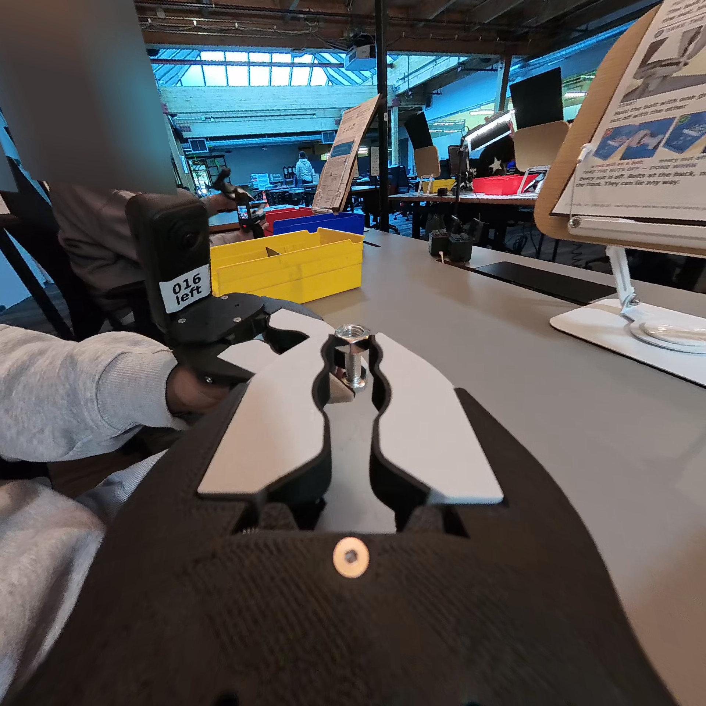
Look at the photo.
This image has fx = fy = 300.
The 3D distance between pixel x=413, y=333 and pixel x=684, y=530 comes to 31.5 centimetres.
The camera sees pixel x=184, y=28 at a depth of 433.2 centimetres.
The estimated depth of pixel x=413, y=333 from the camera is 44.2 centimetres.
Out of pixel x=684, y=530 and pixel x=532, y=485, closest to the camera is pixel x=532, y=485.
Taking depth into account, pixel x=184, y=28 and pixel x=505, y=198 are 566.7 centimetres apart.
